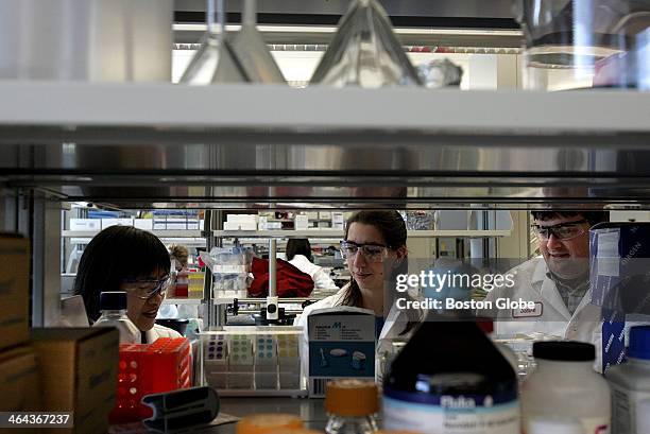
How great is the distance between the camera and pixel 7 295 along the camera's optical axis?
0.60m

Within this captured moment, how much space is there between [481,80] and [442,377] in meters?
1.87

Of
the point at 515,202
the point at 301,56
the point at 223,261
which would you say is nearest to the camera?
the point at 515,202

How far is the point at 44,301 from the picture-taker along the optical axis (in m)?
0.87

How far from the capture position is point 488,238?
96.4 inches

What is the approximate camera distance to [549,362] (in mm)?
575

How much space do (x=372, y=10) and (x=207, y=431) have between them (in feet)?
1.81

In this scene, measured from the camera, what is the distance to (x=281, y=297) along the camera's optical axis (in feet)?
12.8

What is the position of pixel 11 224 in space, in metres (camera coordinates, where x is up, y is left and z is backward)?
(-0.01, 0.40, -0.82)

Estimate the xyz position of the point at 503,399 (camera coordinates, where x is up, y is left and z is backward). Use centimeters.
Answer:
(-14, -14, -50)

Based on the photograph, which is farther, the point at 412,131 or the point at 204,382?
the point at 204,382

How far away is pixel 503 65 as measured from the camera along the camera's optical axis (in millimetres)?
2254

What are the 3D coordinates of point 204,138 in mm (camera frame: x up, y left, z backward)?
(59, 91, -478)

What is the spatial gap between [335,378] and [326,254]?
14.8ft

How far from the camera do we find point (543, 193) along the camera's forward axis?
3.00 feet

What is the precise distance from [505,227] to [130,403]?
6.48 ft

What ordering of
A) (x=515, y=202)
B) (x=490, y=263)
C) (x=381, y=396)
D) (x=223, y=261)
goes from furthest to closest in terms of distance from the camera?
(x=223, y=261)
(x=515, y=202)
(x=490, y=263)
(x=381, y=396)

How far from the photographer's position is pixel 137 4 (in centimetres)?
48

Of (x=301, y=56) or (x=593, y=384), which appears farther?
(x=301, y=56)

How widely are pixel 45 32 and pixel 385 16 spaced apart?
0.89 feet

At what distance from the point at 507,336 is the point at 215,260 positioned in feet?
8.73

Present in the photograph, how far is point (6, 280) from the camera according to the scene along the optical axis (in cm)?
60
